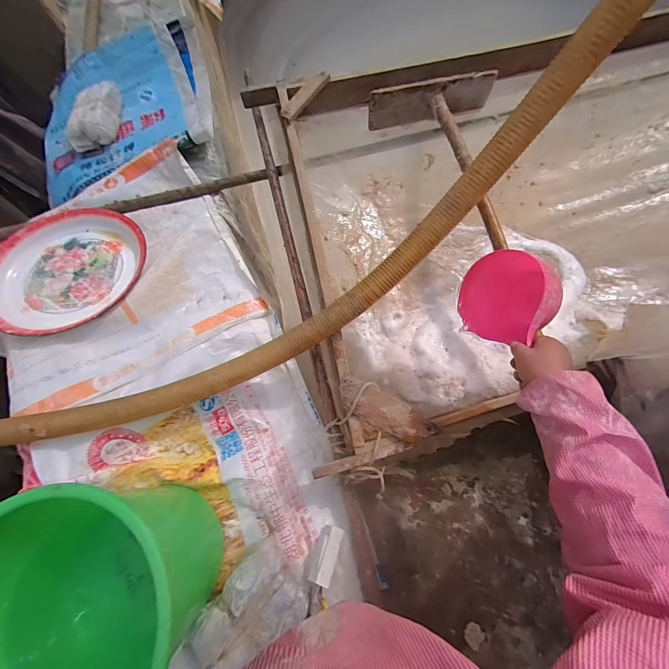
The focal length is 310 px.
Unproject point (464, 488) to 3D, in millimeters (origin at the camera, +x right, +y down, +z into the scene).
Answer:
(264, 312, 630)

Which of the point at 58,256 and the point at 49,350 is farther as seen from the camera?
the point at 58,256

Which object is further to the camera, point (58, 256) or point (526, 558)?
point (58, 256)

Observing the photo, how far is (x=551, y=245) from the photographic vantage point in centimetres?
87.3

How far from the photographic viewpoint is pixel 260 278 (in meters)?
1.044

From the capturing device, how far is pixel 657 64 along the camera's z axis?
913 mm

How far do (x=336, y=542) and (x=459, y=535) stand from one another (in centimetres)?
23.3

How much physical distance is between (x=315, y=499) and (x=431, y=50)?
8.359 ft

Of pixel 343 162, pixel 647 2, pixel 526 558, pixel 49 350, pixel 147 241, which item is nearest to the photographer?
pixel 647 2

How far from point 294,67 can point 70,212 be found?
1.997m

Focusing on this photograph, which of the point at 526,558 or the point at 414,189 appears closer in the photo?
the point at 526,558

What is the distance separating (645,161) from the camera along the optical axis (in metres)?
0.886

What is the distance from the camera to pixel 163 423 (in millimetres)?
655

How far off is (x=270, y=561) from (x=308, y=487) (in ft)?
0.476

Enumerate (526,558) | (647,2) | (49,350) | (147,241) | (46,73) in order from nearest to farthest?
1. (647,2)
2. (526,558)
3. (49,350)
4. (147,241)
5. (46,73)

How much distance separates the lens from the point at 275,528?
0.595 meters

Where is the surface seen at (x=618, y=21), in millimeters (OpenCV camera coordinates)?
(335, -369, 366)

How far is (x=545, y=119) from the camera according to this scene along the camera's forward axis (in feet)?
1.436

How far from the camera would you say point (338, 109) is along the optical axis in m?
0.907

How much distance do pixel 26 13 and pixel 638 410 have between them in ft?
6.659

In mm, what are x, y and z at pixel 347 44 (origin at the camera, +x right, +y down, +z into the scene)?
(87, -1911, 2042)

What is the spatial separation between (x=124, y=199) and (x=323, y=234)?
56.9 centimetres

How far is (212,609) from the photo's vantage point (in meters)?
0.523
